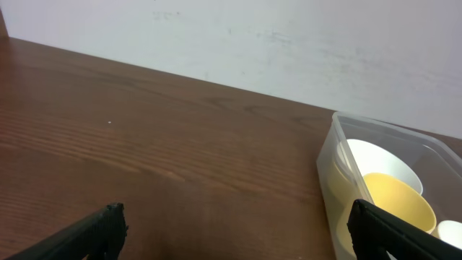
Measured at the fingertips, my distance to the white bowl @ [376, 161] is thirty-six centimetres.
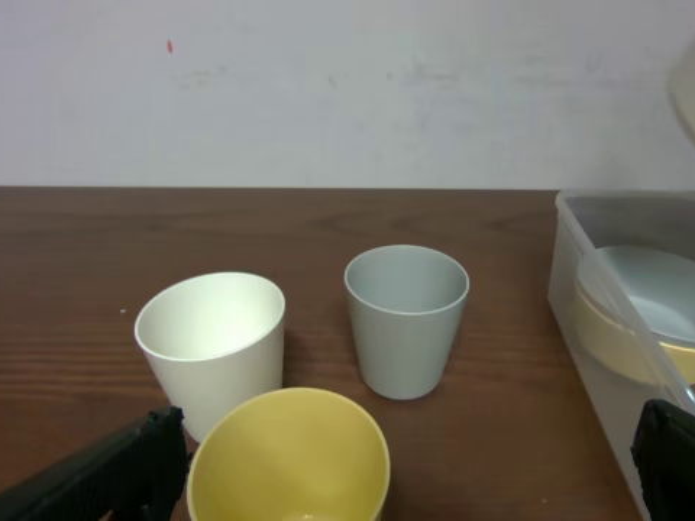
Measured at the fingertips, my distance to the white cup @ [210, 324] is twenty-three centimetres.
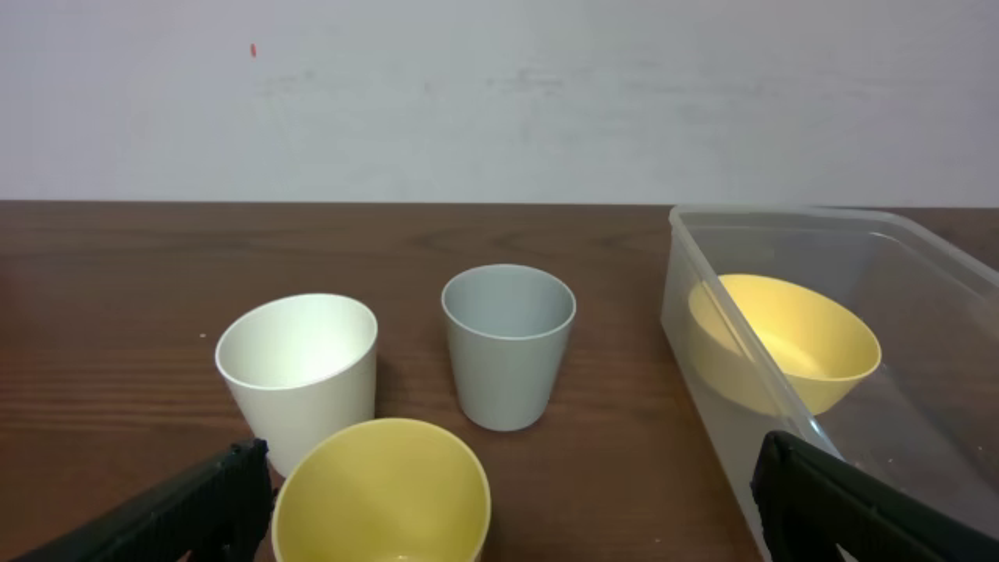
Measured at the fingertips, my distance to the yellow cup @ [383, 498] is fifteen centimetres.
